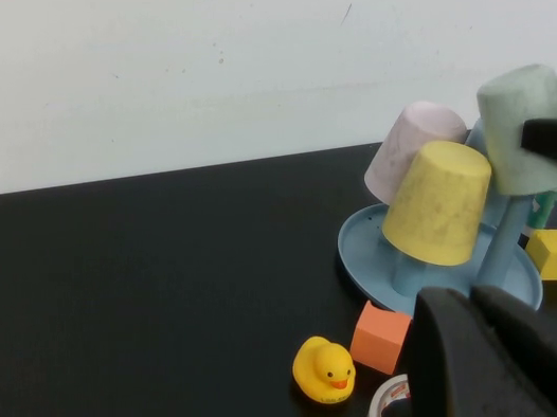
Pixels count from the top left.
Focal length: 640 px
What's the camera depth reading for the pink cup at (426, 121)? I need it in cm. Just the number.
58.0
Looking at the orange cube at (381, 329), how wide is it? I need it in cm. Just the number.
3.5
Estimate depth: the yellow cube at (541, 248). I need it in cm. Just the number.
63.0
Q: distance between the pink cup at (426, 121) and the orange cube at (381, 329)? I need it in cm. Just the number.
19.5
